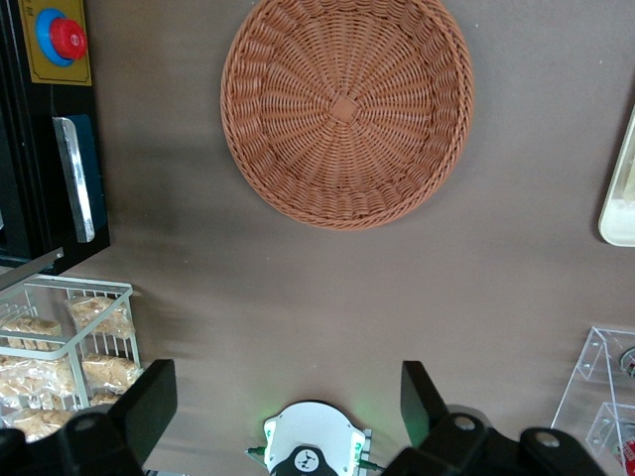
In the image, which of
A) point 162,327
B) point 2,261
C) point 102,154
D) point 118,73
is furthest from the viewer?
point 162,327

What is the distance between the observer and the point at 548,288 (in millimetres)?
558

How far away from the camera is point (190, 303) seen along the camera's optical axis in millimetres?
649

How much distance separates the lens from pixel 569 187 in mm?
501

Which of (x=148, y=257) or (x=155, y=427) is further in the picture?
(x=148, y=257)

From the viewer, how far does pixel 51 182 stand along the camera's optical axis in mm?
457

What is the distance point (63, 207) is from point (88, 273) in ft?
0.69

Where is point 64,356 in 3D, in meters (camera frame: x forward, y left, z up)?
(0.521, 0.348, -0.154)

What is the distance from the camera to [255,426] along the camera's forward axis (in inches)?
29.26

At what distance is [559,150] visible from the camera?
48.5cm

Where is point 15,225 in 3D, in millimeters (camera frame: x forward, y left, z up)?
(441, 352, 20)

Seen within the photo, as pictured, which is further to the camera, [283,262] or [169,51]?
[283,262]

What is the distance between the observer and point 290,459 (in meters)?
0.59

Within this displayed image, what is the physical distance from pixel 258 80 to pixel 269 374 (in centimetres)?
48.5

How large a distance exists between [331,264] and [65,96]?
0.41 meters

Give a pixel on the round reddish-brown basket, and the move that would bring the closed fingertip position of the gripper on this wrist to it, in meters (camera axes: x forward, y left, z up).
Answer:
(346, 108), offset (0.321, -0.046, 0.222)

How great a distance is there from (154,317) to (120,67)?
399 millimetres

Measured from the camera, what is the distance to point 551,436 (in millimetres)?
96
